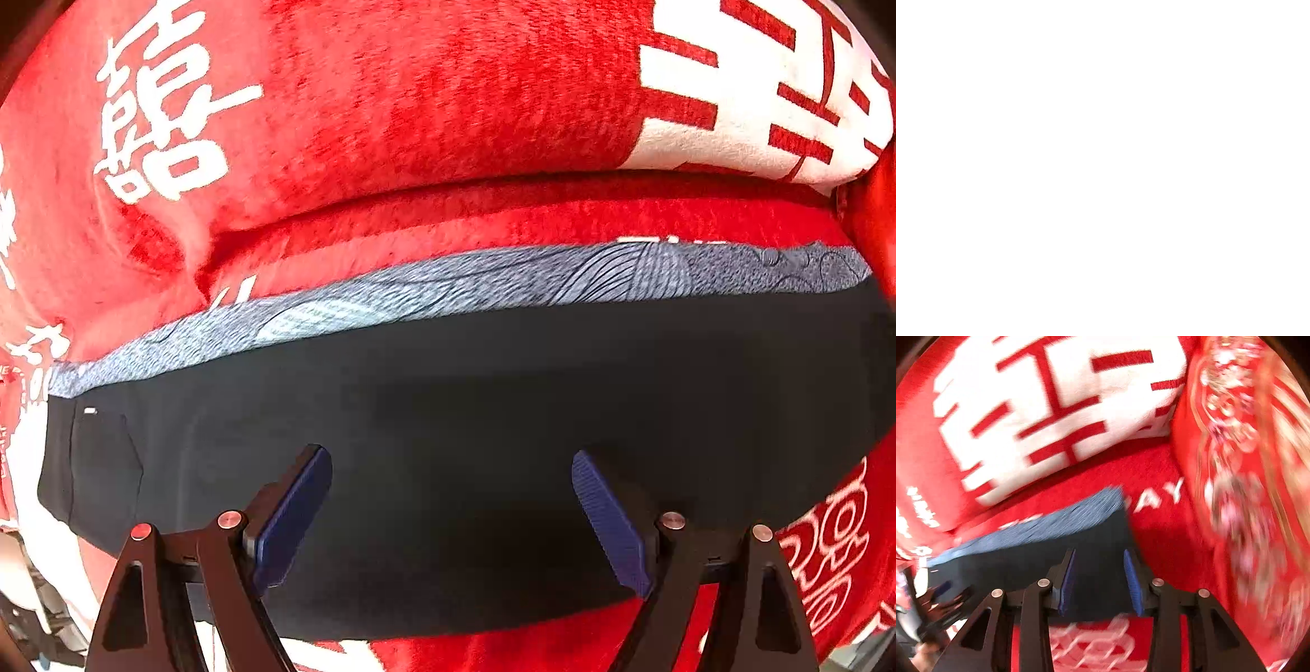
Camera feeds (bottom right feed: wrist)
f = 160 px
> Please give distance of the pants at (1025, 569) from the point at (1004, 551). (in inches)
approximately 2.1 in
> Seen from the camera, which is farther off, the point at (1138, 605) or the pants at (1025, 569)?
the pants at (1025, 569)
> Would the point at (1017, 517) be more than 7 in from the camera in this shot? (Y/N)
Y
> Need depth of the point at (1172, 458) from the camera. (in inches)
approximately 8.4 in
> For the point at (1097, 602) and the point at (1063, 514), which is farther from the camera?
the point at (1063, 514)
